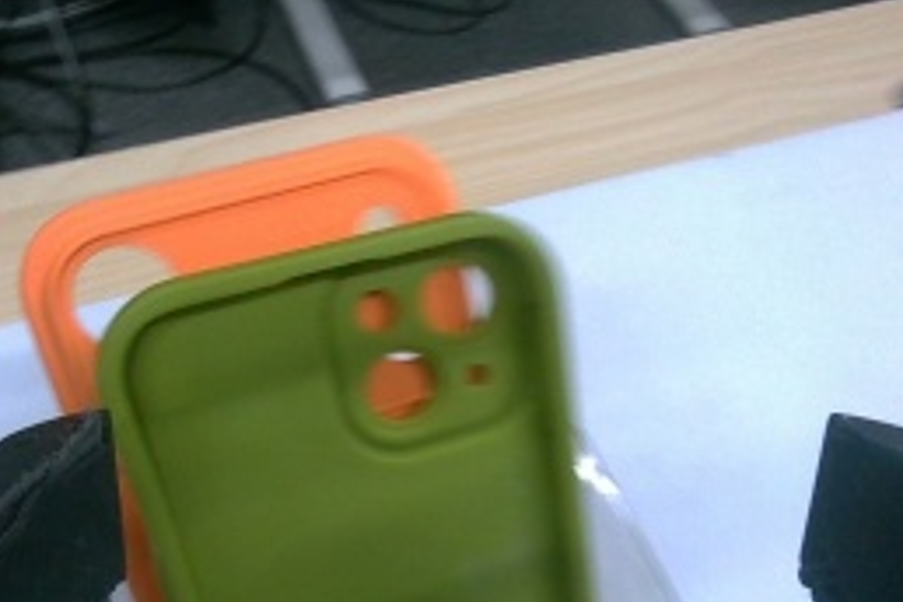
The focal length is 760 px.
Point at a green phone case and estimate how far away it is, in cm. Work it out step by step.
Location: (355, 589)
Edge pixels: (155, 565), (585, 507)
Apparent size = √((585 - 155)² + (565 - 507)²) = 434 px
Actual size ≈ 8.0 cm
Distance from the camera = focal length × actual size / apparent size = 760 × 8.0 / 434 = 14.0 cm
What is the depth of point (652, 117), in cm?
36.0
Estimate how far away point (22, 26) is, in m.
1.42
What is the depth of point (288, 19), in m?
1.50
